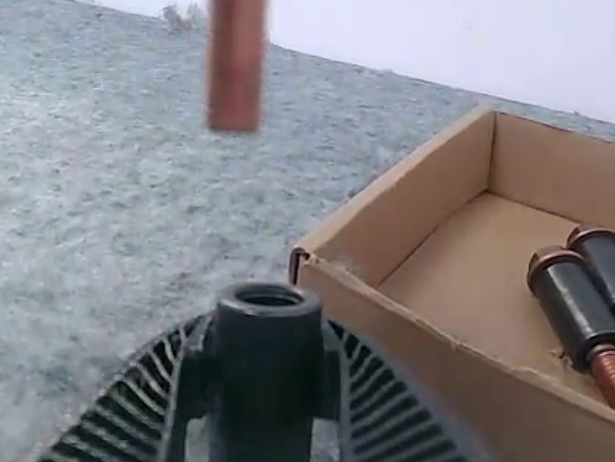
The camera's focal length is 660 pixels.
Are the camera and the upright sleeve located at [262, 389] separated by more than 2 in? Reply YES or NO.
YES
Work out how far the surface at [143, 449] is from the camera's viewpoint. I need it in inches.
From the lens, the surface at [143, 449] is about 4 in away.
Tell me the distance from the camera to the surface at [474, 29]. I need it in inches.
Measured from the camera, the surface at [474, 29] is 16 in away.
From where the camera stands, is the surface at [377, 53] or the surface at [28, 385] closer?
Comparing the surface at [377, 53] and the surface at [28, 385], the smaller distance from the camera belongs to the surface at [28, 385].
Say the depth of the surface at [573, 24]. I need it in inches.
The depth of the surface at [573, 24] is 15 in.
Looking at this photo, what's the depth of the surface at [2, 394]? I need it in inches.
From the viewpoint of this photo, the surface at [2, 394] is 8 in away.
